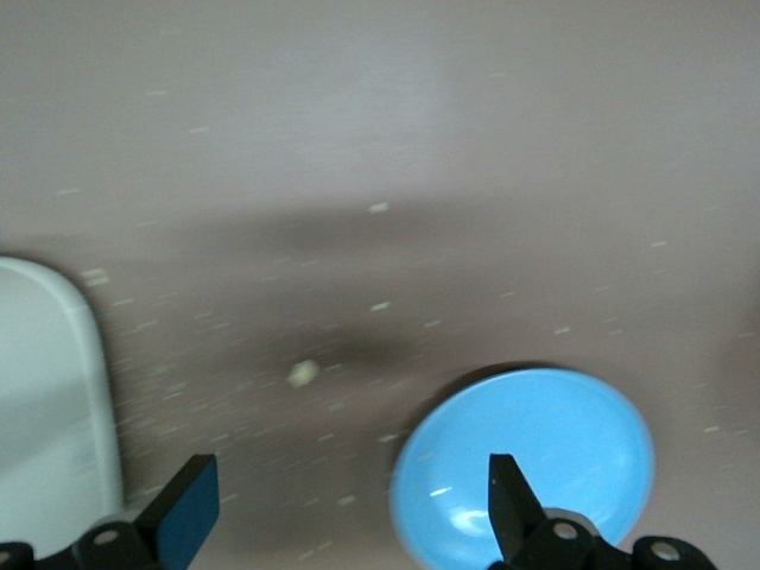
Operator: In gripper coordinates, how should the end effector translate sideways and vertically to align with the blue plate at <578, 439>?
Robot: 7 in to the right, 3 in down.
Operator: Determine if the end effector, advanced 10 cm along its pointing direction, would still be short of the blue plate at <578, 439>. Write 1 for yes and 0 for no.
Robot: 1
